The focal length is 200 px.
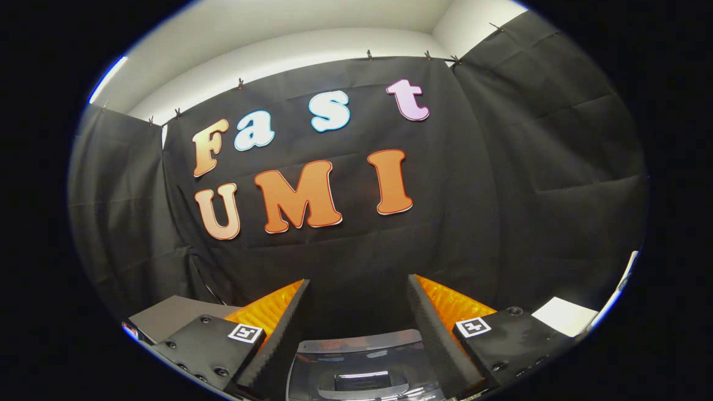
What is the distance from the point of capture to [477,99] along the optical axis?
2.717ft

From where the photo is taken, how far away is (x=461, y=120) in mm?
871

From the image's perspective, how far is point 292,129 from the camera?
91.9 centimetres

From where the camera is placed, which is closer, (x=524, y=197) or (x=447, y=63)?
(x=524, y=197)

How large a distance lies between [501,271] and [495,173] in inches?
24.52

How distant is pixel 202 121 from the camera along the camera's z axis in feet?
3.082

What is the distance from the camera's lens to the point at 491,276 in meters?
0.865

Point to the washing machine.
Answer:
[362,374]

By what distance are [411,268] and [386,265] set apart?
5.10 inches

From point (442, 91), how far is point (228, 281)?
1848 millimetres

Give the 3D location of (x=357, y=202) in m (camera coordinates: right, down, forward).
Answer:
(0.005, 0.008, 0.902)

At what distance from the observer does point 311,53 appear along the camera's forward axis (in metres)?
0.966

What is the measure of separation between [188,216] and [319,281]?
0.968m

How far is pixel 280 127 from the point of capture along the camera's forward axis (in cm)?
92.1

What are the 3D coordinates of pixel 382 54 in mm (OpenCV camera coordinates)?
(163, -1079, 950)

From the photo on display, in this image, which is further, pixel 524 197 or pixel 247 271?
pixel 247 271

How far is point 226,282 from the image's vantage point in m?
1.023
